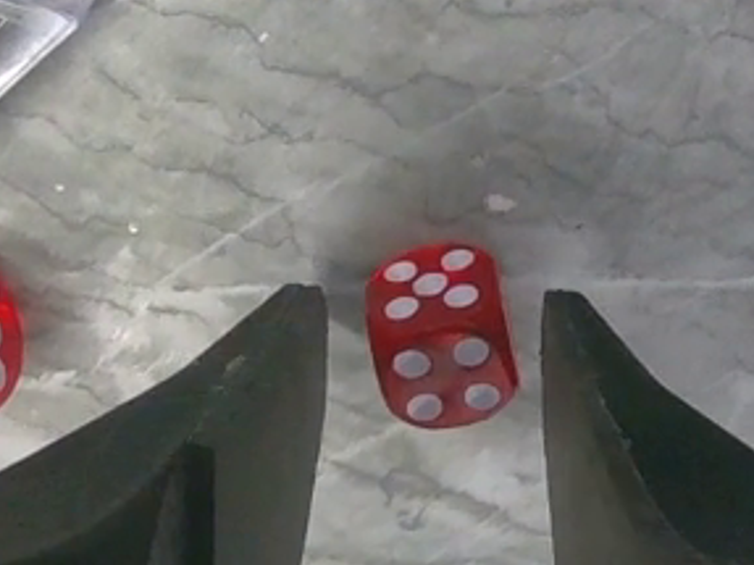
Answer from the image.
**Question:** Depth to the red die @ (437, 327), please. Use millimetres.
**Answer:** 147 millimetres

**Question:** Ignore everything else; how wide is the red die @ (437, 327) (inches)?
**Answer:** 0.7 inches

